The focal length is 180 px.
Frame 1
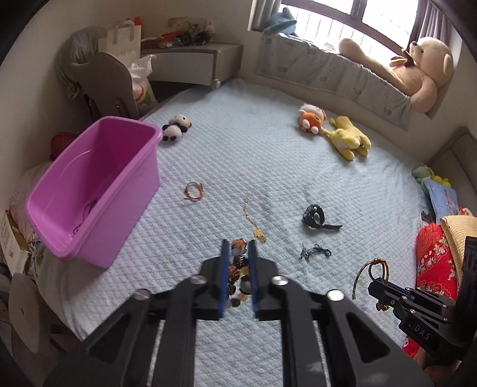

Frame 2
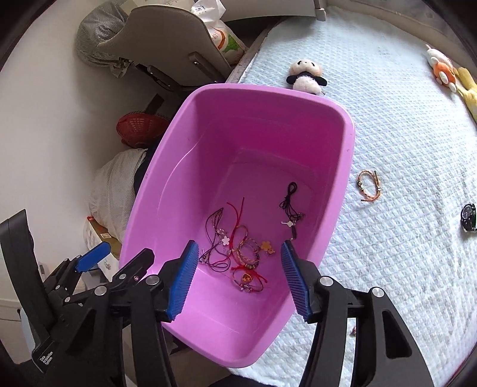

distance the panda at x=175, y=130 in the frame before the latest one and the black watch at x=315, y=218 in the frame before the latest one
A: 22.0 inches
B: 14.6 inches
A
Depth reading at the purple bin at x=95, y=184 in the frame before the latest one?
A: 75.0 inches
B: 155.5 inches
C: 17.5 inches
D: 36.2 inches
C
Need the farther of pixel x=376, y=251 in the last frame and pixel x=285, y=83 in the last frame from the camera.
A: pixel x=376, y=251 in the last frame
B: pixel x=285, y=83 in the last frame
B
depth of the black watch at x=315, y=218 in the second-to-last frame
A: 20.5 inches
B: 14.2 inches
A
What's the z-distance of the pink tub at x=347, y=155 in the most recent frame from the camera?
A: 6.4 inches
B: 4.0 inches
A
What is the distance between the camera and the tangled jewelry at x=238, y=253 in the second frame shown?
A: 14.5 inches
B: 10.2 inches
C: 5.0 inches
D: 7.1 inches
A
